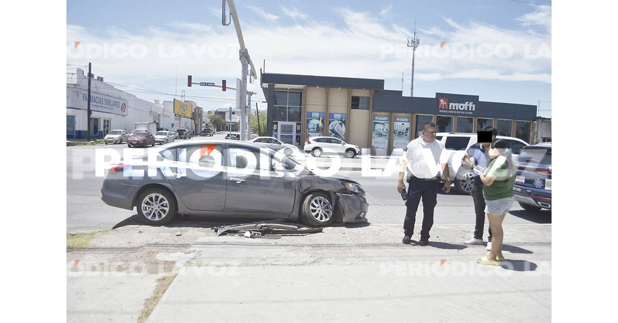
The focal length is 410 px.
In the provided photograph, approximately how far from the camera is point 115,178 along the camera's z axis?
6473 millimetres

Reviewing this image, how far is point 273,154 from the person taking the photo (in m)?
6.70

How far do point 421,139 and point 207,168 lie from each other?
3304mm

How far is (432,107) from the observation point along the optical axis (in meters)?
34.1

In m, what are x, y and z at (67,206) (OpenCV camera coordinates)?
(-4.85, 0.90, 8.17)

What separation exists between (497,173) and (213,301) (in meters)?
3.51

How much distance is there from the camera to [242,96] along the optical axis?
51.6ft

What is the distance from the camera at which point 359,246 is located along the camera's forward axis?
5.64 metres

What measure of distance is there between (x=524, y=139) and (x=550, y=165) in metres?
33.1

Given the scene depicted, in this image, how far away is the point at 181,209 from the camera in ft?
21.1

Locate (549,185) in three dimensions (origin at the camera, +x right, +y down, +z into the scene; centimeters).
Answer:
(459, 46, 777)

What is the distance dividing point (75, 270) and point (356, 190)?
13.7 feet

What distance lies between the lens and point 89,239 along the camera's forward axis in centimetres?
557

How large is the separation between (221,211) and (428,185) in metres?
3.19

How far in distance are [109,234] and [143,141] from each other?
3210 cm

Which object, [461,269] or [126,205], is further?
[126,205]

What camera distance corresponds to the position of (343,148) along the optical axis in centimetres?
2720

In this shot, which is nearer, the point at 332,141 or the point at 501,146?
the point at 501,146

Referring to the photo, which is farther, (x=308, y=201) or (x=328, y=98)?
(x=328, y=98)

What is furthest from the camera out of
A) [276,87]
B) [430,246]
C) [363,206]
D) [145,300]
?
[276,87]

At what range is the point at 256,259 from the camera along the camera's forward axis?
4.90 m

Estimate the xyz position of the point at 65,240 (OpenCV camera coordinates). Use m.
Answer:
(-2.66, 0.87, 4.45)

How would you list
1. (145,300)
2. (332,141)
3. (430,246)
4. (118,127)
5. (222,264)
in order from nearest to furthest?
(145,300)
(222,264)
(430,246)
(332,141)
(118,127)
